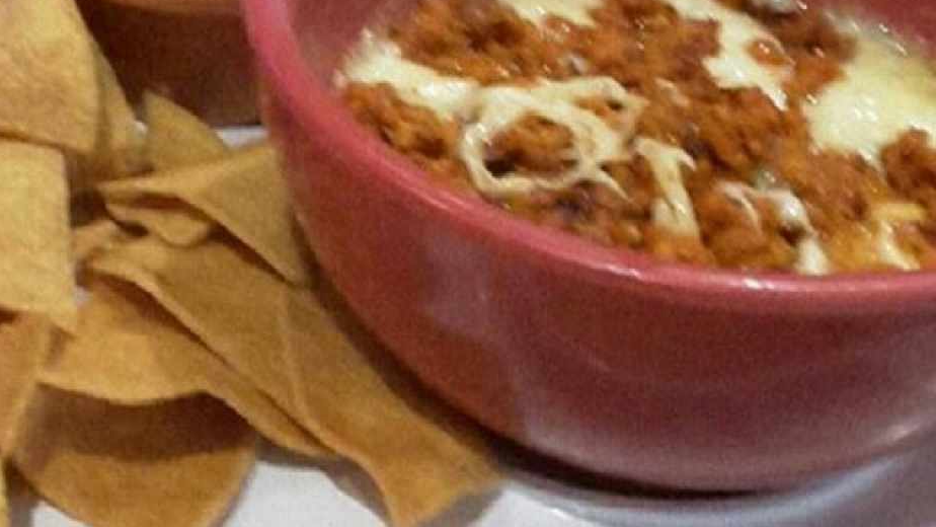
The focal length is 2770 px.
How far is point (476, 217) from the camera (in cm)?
46.1
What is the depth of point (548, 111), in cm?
50.4
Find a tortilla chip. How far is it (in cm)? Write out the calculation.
Location: (318, 375)
Endpoints: (135, 243), (481, 492)
Size in the image = √((481 − 135)² + (492 − 243)²) = 426 px
Real size ≈ 7.7 cm
Depth = focal length × real size ÷ size in the image = 2770 × 7.7 ÷ 426 = 50.1 cm
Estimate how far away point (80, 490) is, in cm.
48.4
